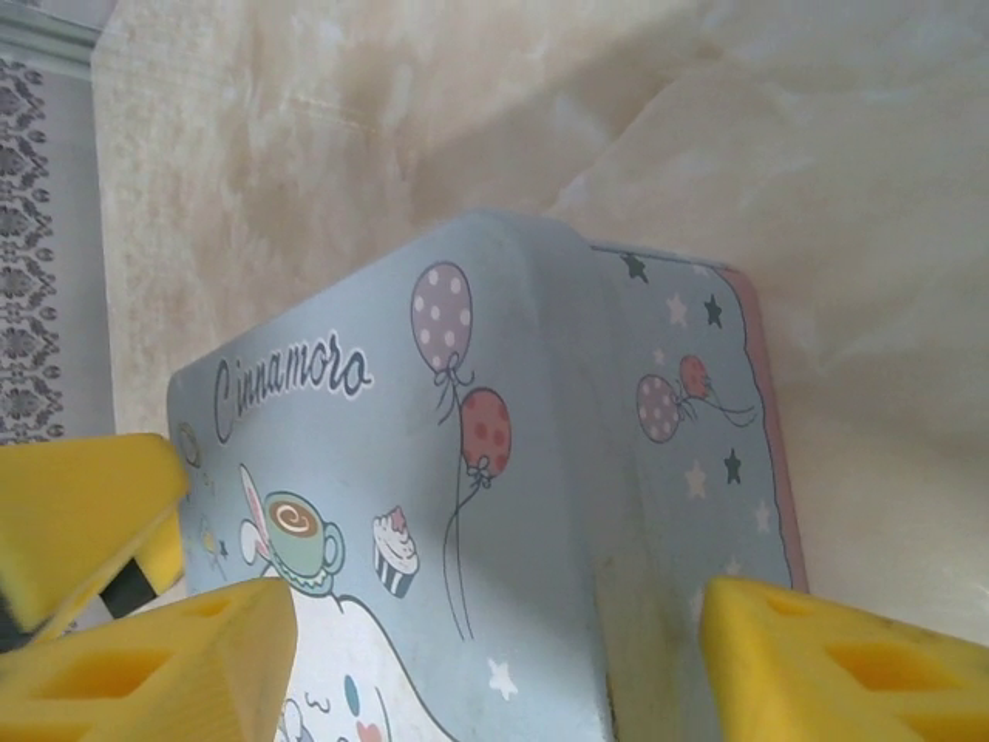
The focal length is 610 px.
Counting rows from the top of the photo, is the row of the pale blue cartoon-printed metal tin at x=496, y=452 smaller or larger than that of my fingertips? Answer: smaller
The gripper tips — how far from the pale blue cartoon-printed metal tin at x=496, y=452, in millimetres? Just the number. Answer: 26
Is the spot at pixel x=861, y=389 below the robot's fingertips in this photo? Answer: no
